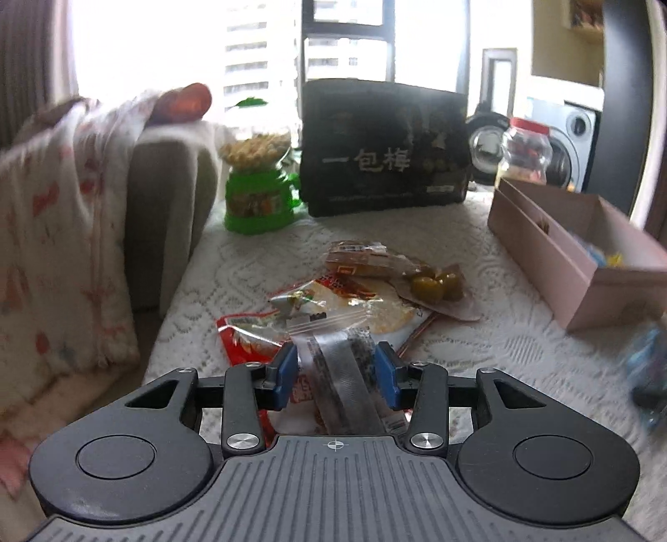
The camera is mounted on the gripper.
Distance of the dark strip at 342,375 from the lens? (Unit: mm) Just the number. 131
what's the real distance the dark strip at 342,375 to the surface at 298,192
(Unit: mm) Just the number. 291
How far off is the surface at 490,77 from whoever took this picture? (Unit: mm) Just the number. 1817
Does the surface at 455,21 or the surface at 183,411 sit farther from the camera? surface at 455,21
